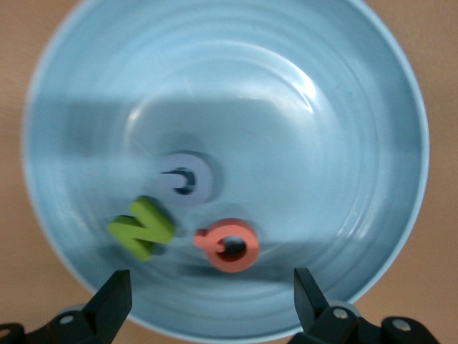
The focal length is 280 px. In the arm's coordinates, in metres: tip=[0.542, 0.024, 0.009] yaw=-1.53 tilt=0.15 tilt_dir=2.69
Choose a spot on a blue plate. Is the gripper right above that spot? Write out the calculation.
Blue plate: pixel (296, 94)
Going straight down, the gripper lands at: (213, 270)
Error right in the picture ~ 0.045 m
Error up in the picture ~ 0.102 m
Picture right, in the arm's axes = (cos(yaw), sin(yaw)) = (cos(-1.53), sin(-1.53)) = (0.041, -0.999)
Picture up, in the arm's axes = (-sin(yaw), cos(yaw)) = (0.999, 0.041)
Move = error right * picture right + error up * picture up = 0.045 * (0.041, -0.999) + 0.102 * (0.999, 0.041) = (0.104, -0.041) m
Target = tip + move = (0.542, 0.024) + (0.104, -0.041) = (0.646, -0.017) m
Distance to move = sqrt(0.104**2 + (-0.041)**2) = 0.112 m
Lined up (within 0.02 m)? 0.112 >= 0.02, so no
